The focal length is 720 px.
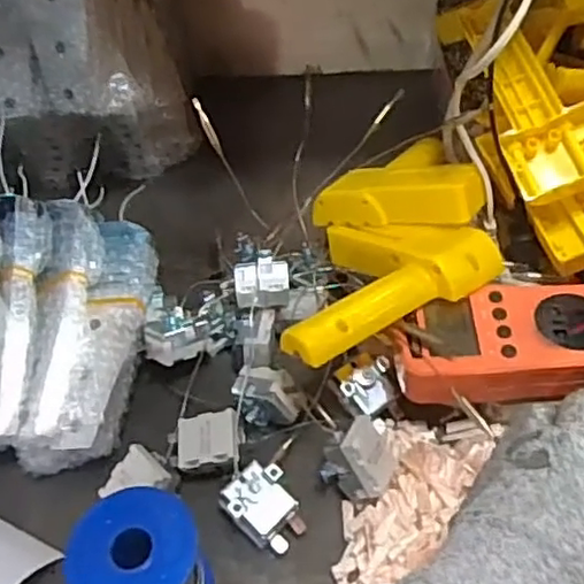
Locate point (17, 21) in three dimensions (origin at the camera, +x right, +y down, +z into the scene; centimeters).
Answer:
(-20.4, -20.1, 51.6)

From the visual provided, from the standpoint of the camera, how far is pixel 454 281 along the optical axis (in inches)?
16.85

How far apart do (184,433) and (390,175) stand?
21.8cm

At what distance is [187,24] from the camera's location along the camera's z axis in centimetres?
69.4

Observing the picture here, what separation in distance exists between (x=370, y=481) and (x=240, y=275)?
15.3 cm

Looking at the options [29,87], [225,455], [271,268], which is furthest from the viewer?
[29,87]

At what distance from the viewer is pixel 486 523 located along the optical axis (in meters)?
0.328

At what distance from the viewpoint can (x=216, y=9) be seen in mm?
687

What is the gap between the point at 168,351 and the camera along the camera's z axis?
464 millimetres

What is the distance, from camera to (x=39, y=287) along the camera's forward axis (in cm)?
46.8

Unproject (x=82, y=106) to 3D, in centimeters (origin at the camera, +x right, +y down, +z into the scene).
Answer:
(-15.8, -14.0, 52.8)

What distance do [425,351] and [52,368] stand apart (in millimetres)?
225

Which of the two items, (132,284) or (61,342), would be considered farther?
(132,284)

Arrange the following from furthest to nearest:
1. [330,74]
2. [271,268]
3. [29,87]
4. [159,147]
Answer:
[330,74] > [159,147] > [29,87] > [271,268]

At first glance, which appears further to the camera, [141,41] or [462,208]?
[141,41]

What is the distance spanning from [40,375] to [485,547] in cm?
27.3

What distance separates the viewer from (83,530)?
1.178ft

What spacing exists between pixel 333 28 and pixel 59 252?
1.213ft

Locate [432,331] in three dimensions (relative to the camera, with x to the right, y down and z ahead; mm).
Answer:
(82, 23, 423)

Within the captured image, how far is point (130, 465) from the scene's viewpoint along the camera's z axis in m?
0.415

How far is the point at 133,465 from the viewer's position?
414 millimetres

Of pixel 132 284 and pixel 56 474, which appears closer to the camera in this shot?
pixel 56 474

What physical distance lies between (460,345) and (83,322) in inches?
9.18
